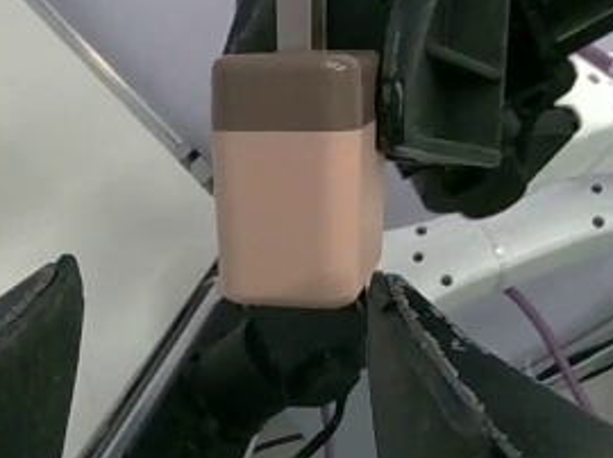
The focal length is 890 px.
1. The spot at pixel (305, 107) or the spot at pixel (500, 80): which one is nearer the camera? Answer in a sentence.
Measured from the camera, the closer of the spot at pixel (305, 107) and the spot at pixel (500, 80) is the spot at pixel (305, 107).
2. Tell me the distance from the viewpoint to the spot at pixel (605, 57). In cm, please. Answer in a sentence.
Along the camera's viewing axis, the spot at pixel (605, 57) is 43.0 cm out.
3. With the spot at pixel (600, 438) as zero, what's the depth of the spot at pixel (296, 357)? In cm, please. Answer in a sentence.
Relative to the camera, the spot at pixel (296, 357) is deeper than the spot at pixel (600, 438) by 44.0 cm.
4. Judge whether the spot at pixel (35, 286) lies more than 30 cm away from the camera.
No
